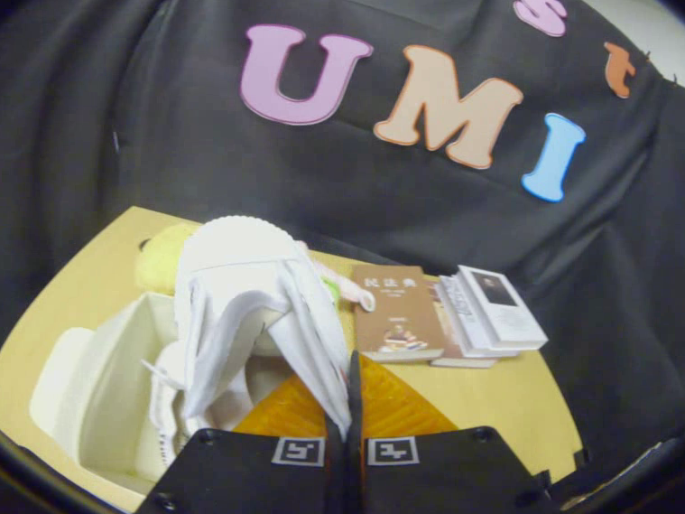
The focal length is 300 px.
From the camera, how far is the point at (155, 291)? In millimeters, please. Just the number.
Answer: 401
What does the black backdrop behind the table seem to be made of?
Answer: Fabric or cloth
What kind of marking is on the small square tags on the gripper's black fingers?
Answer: Black-and-white, code-like square patterns
Any idea how far the dark cloth wall at (397, 206) is from the tabletop at (496, 400)? In millimeters, please. Just the number.
Answer: 629
In this picture, how far from the camera is the tabletop at (496, 400)? In millimeters, please. Just the number.
Answer: 479
What's the as-the-crow-flies distance from the point at (511, 223) to the point at (527, 434)? In millimeters, please. Just the number.
Answer: 707
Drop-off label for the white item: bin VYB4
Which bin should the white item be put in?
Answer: The white item should go in bin VYB4.
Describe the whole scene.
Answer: A gripper with orange fingers reaches over a light wooden table, with a white cloth-like item at its tips and a pale open container at the left. Books are stacked toward the right, and soft toys are partly hidden behind the white item. Behind the table hangs a black backdrop with colourful cut-out letters on it.
